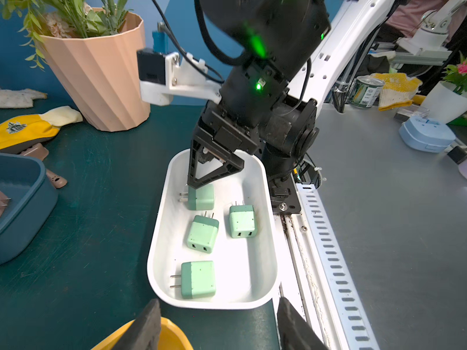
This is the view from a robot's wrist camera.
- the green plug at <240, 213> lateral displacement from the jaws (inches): right 1.3
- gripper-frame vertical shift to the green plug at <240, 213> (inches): down 3.4
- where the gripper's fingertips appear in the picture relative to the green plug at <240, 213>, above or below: below
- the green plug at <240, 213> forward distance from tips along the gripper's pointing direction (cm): 19.6
